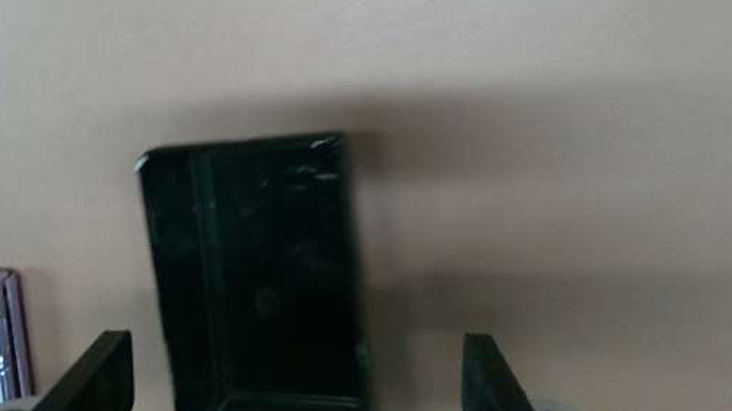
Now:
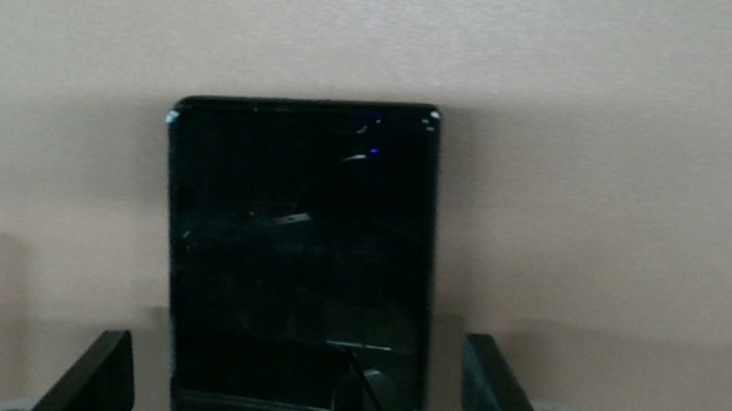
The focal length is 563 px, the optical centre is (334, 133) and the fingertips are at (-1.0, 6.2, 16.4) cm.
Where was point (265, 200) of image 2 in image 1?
[218, 222]
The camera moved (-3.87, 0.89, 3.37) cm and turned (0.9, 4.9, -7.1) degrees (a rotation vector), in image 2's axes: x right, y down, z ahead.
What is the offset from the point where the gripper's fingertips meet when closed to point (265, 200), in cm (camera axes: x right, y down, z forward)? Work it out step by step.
Match in image 1: (218, 222)
Lens distortion: small
Without the rotation = (218, 222) rotated by (-0.9, -4.9, 7.1) degrees = (156, 215)
Shift in x = 156 − 265 = -109 px
Pixels from centre = 156 − 334 = -178 px
Depth = (focal length × move right − pixels from centre × move ahead) ÷ shift = (563 × (-3.87) − (-178) × 3.37) ÷ (-109) = (-2178.81 − (-599.86)) ÷ (-109) = -1578.95 ÷ (-109) = 14.5 cm
Right of the camera = (x − centre x) × depth ÷ focal length = (265 − 334) × 14.5 ÷ 563 = -1.8 cm
Down from the camera = (y − centre y) × depth ÷ focal length = (200 − 133) × 14.5 ÷ 563 = 1.7 cm
From the fingertips = (right, down, depth) − fingertips = (-1.8, 1.7, 14.5) − (-1.0, 6.2, 16.4) = (-0.8, -4.5, -1.9) cm
Would the fingertips close on that exact spot? no
